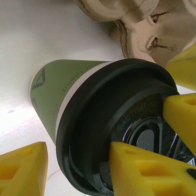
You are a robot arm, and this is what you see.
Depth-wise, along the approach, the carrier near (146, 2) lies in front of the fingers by 0.120m.
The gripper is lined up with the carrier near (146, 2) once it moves 0.064m right and 0.064m up.
